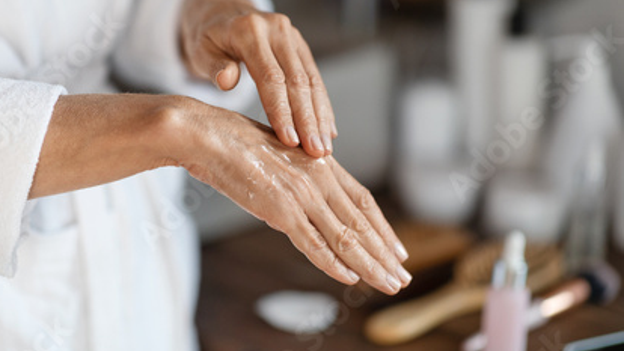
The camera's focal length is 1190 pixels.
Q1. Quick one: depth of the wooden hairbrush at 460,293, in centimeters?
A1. 101.8 cm

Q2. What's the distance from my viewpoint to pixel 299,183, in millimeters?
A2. 735 mm

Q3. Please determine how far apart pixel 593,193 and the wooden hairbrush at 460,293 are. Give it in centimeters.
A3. 18.9 cm

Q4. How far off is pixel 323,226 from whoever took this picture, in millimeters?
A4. 735 mm

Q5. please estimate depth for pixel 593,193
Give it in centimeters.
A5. 111.2 cm

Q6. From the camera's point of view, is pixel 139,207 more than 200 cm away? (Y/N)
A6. N

